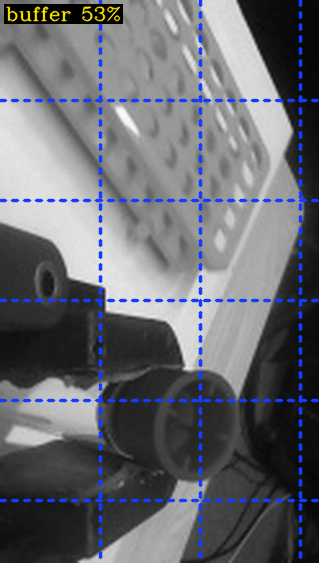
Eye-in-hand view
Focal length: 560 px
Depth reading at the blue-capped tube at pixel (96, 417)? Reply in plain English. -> Measured from the camera, the blue-capped tube at pixel (96, 417) is 0.080 m away.
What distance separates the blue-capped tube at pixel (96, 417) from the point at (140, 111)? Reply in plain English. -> The straight-line distance between the blue-capped tube at pixel (96, 417) and the point at (140, 111) is 0.271 m.
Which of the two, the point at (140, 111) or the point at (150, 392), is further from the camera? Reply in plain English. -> Looking at the point at (140, 111) and the point at (150, 392), the one further back is the point at (140, 111).
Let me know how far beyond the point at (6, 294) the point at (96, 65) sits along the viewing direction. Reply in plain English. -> How much farther the point at (96, 65) is than the point at (6, 294) from the camera: 0.239 m.
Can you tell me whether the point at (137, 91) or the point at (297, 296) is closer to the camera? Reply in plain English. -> Measured from the camera, the closer of the point at (137, 91) and the point at (297, 296) is the point at (137, 91).
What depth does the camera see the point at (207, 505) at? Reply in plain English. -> The distance from the camera to the point at (207, 505) is 1.504 m.
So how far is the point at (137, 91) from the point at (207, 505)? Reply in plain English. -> The estimated distance from the point at (207, 505) to the point at (137, 91) is 1.395 m.
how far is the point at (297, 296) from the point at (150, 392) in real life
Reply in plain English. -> The actual distance between the point at (150, 392) and the point at (297, 296) is close to 1.599 m.
